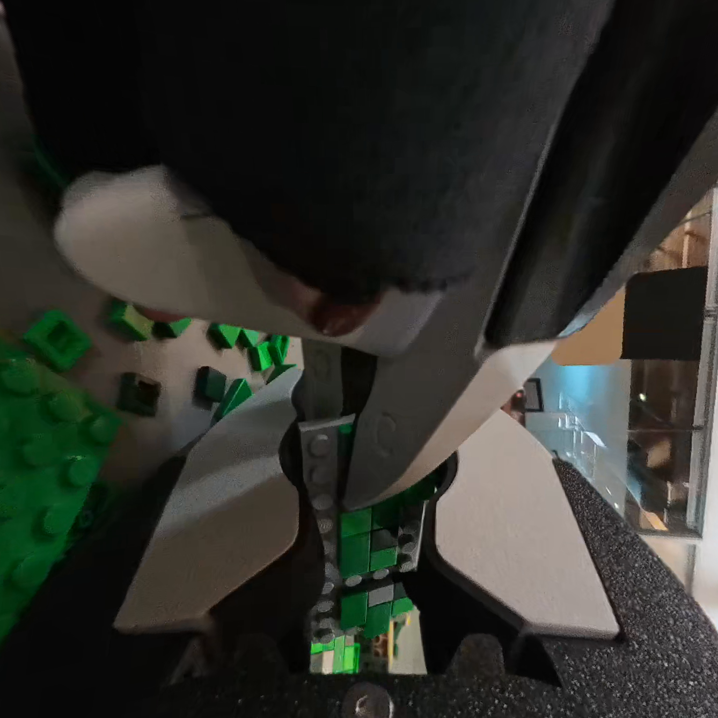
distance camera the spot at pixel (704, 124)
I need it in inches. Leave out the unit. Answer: 1.6
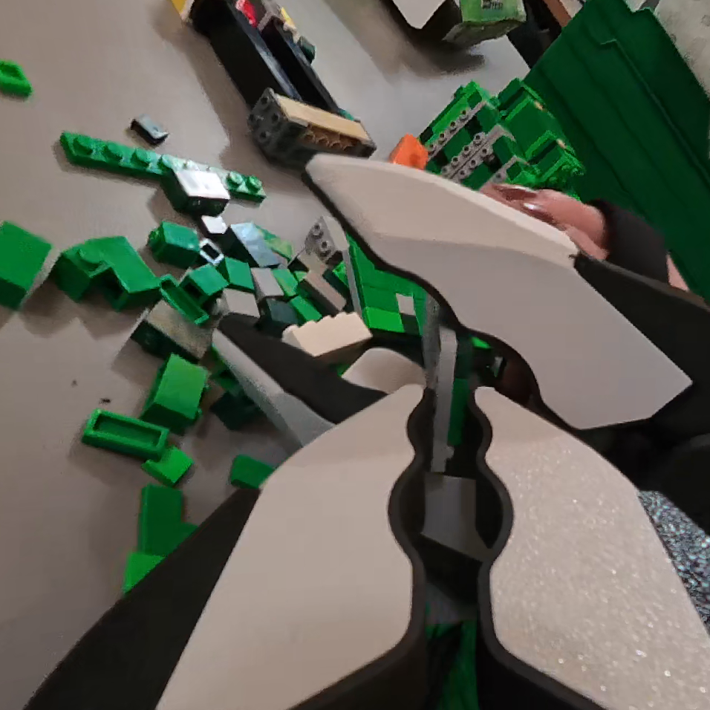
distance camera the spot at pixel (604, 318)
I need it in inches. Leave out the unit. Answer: 4.8
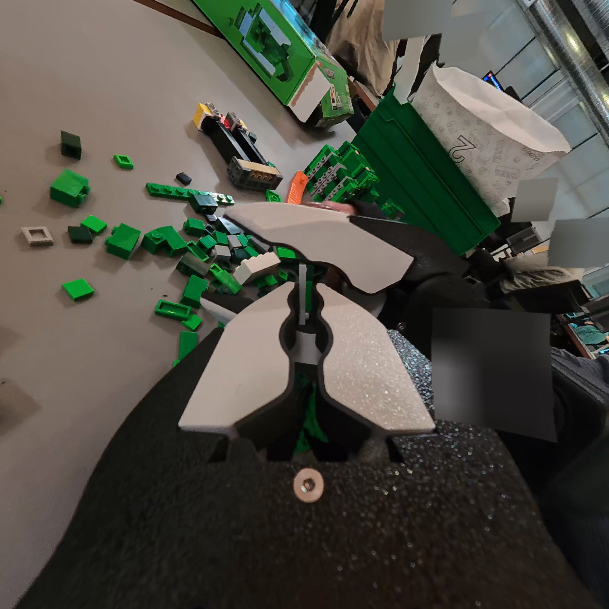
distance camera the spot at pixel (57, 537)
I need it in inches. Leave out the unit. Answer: 3.2
